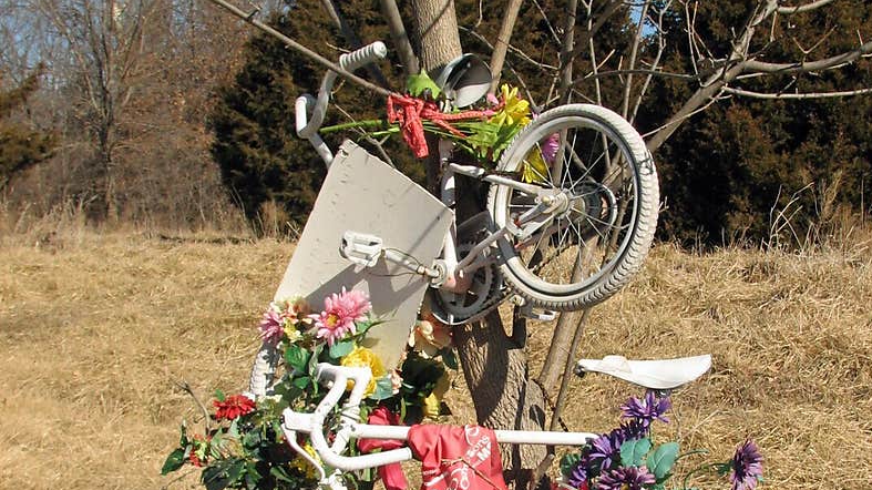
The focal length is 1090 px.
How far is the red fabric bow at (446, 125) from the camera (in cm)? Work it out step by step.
Endpoints: (387, 97), (488, 118)
Real size ≈ 20.8 cm
Size in pixels = √((488 − 387)² + (118 − 97)²) = 103 px
Depth = focal length × real size ÷ size in pixels = 1090 × 20.8 ÷ 103 = 220.1 cm
